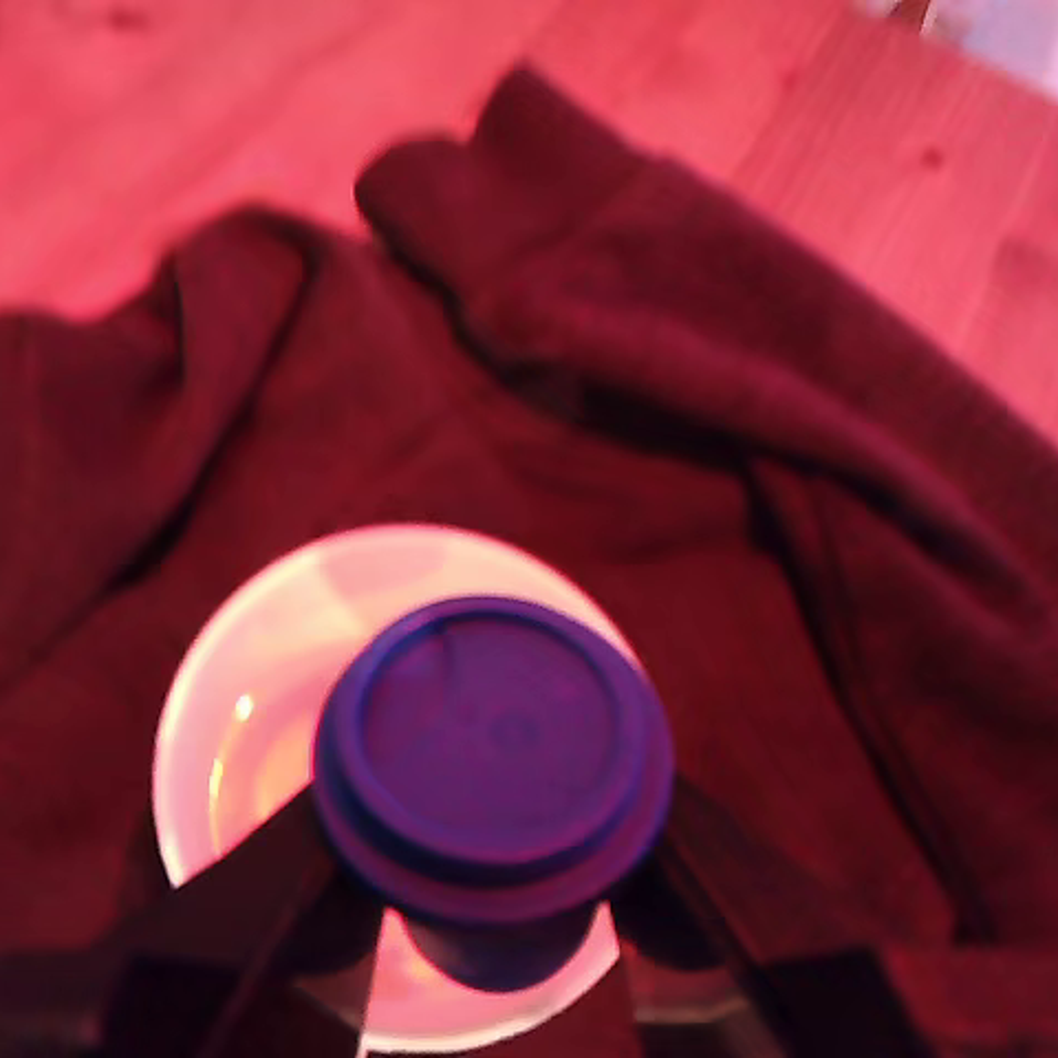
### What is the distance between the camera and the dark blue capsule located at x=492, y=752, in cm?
I'd estimate 8.9 cm.

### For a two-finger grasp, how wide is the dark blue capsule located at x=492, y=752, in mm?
I'd say 31 mm.

